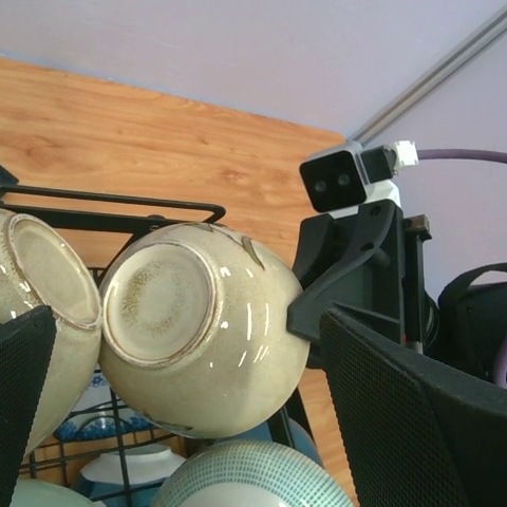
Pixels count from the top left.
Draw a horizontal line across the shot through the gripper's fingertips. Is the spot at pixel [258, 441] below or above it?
Below
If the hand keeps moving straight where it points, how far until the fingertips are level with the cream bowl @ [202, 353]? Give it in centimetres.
About 1.3 cm
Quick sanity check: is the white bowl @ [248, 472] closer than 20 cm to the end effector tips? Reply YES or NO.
YES
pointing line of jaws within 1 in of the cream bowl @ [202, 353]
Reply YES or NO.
NO
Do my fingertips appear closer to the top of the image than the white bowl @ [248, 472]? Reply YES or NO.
YES
